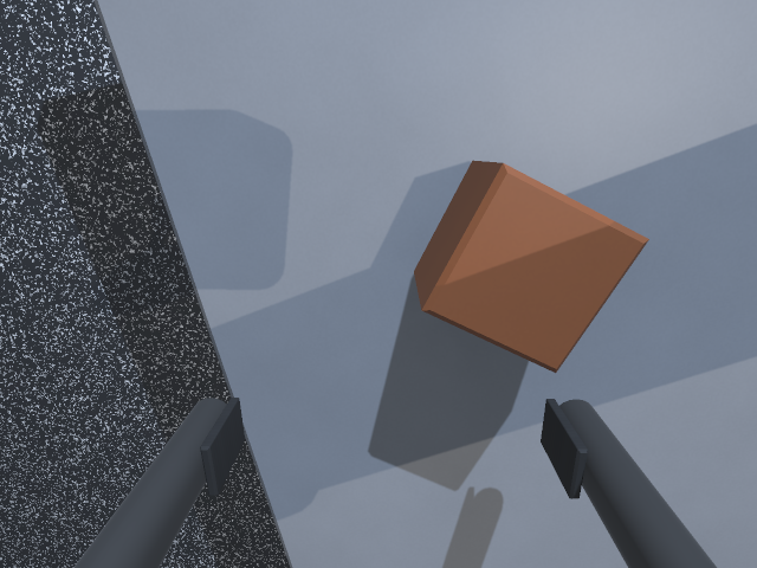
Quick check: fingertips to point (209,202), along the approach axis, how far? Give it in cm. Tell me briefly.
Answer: 2.6 centimeters ahead.
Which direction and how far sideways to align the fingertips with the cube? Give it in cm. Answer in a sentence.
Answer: It's 2.5 centimeters to the right.
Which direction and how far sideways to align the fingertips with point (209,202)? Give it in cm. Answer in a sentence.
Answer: That's 4.8 centimeters to the left.
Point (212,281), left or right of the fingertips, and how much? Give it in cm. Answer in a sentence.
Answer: That's 5.0 centimeters to the left.
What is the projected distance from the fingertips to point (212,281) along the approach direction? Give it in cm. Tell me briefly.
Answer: Around 2.6 centimeters forward.
